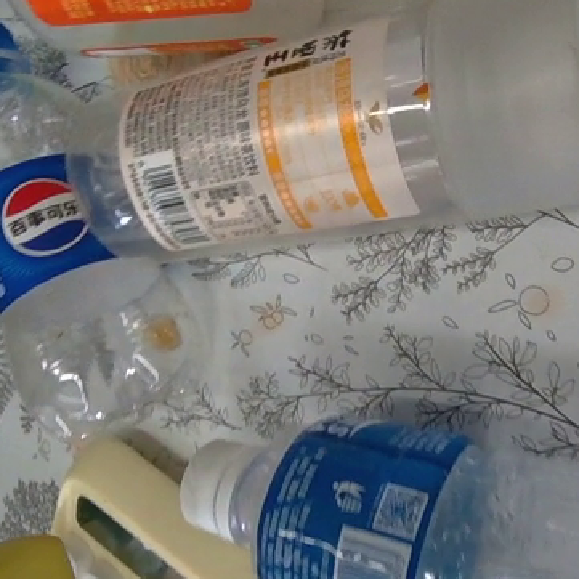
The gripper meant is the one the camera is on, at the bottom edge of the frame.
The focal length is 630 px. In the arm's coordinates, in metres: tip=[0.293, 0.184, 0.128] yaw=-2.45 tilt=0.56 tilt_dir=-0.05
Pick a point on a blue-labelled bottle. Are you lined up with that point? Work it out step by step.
Blue-labelled bottle: at (372, 542)
Going straight down, the gripper lands at: (533, 412)
Offset right in the image ≈ -0.027 m
Offset up in the image ≈ -0.022 m
Image right, in the arm's axes = (cos(yaw), sin(yaw)) = (cos(-2.45), sin(-2.45)) = (-0.770, -0.638)
Image up, in the arm's axes = (-sin(yaw), cos(yaw)) = (0.638, -0.770)
Move = offset right × image right + offset up × image up = -0.027 × (-0.770, -0.638) + (-0.022) × (0.638, -0.770) = (0.007, 0.034) m
New position = tip + move = (0.293, 0.184) + (0.007, 0.034) = (0.300, 0.218) m
Distance to move = √(0.007² + 0.034²) = 0.035 m
Lined up (within 0.02 m)? 0.035 ≥ 0.02, so no
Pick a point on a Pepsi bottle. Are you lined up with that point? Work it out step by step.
Pepsi bottle: at (44, 246)
Going straight down, the gripper lands at: (533, 412)
Offset right in the image ≈ -0.142 m
Offset up in the image ≈ 0.056 m
Image right, in the arm's axes = (cos(yaw), sin(yaw)) = (cos(-2.45), sin(-2.45)) = (-0.770, -0.638)
Image up, in the arm's axes = (-sin(yaw), cos(yaw)) = (0.638, -0.770)
Move = offset right × image right + offset up × image up = -0.142 × (-0.770, -0.638) + 0.056 × (0.638, -0.770) = (0.145, 0.047) m
New position = tip + move = (0.293, 0.184) + (0.145, 0.047) = (0.438, 0.231) m
Distance to move = √(0.145² + 0.047²) = 0.152 m
Lined up (within 0.02 m)? 0.152 ≥ 0.02, so no
